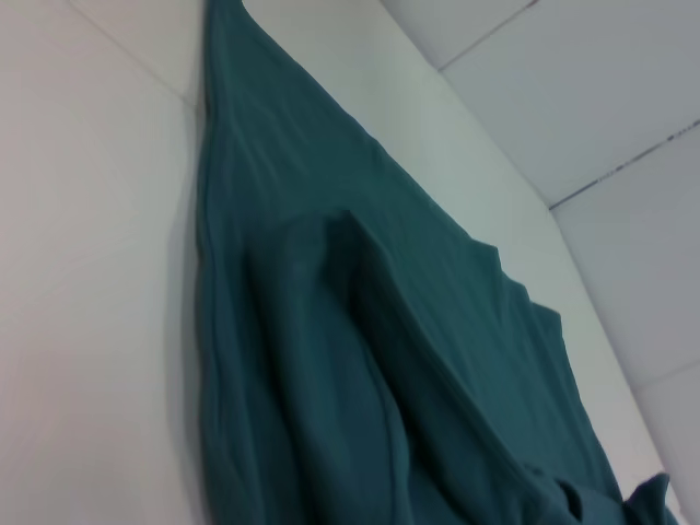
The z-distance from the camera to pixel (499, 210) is 85.3 cm.
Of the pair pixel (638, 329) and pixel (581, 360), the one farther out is pixel (638, 329).
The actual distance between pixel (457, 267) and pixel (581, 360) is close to 30.3 cm.
